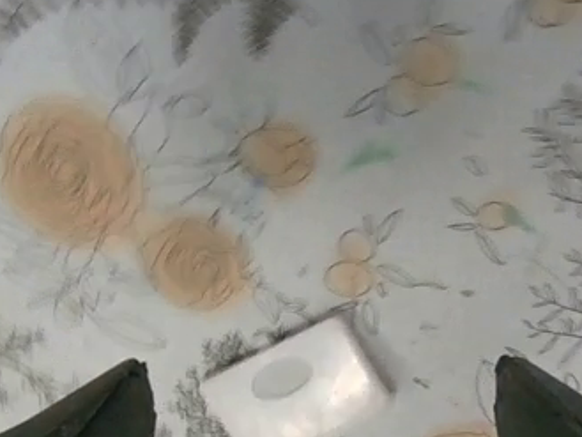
1. Estimate how far from the lens pixel (413,404) is. Answer in centimeters. Format: JSON
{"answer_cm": 22.1}
2. What depth does the camera see pixel (147,145) at (centimeters)? Format: JSON
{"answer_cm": 20.1}
3. Camera-to-pixel (432,153) range (centimeters)? Format: JSON
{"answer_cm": 19.2}
4. Give an estimate of the distance between pixel (543,138) and pixel (413,404). Answer in centimeters. Format: JSON
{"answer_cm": 8.5}
